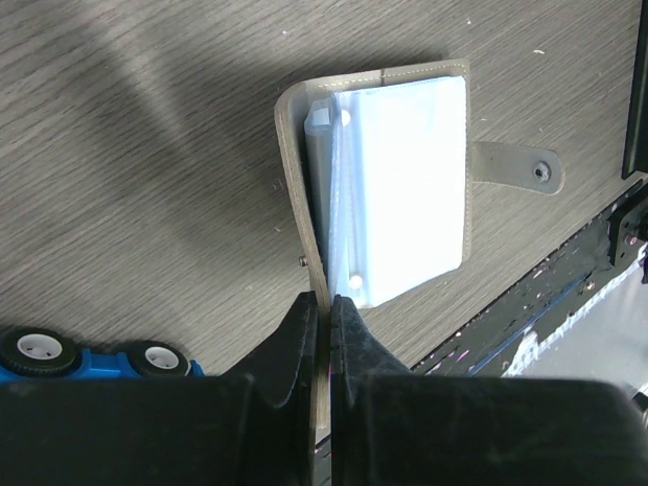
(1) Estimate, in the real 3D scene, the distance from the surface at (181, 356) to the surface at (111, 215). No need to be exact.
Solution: 7 cm
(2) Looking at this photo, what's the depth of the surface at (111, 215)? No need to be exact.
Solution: 17 cm
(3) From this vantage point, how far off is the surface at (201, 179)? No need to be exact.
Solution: 18 cm
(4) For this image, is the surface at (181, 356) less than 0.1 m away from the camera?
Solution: No
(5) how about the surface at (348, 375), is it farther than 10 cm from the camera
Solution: No
